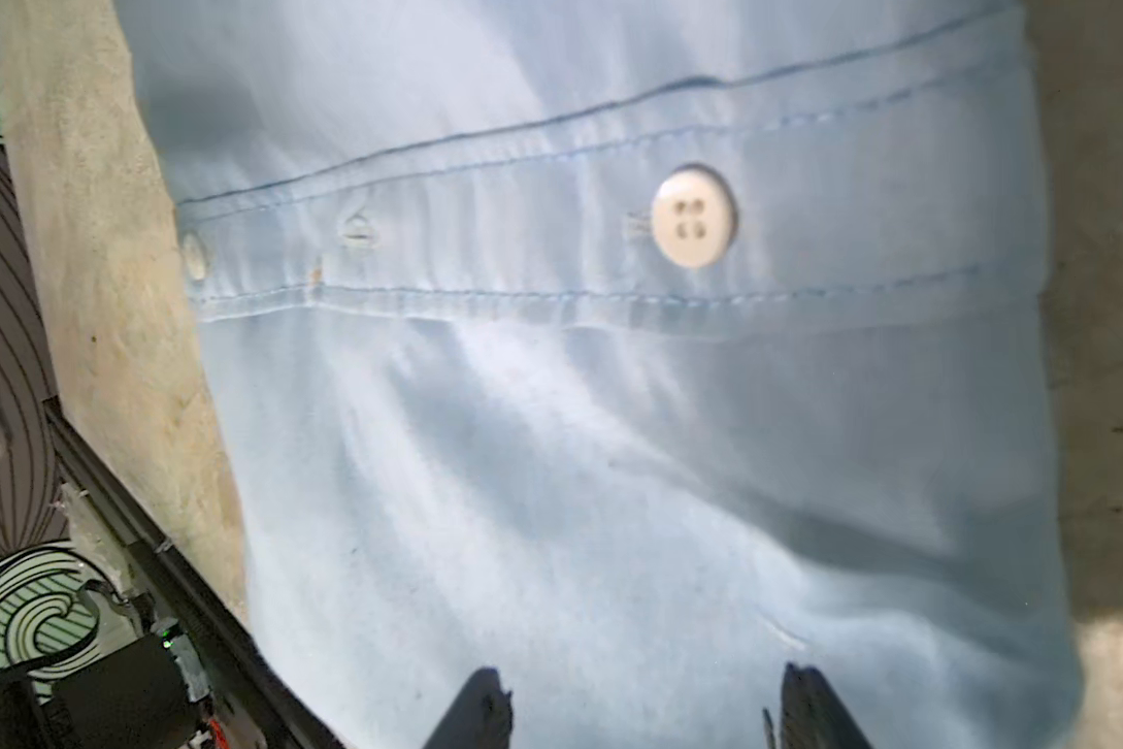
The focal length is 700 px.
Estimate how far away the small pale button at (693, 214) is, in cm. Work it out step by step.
Physical size ≈ 1.2 cm
Edges: (693, 166), (693, 267)
Size in pixels = 267 − 166 = 101 px
Distance from the camera = focal length × physical size / size in pixels = 700 × 1.2 / 101 = 8.3 cm
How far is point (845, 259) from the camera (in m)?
0.079
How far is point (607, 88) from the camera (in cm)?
8.9
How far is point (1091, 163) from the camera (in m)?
0.089
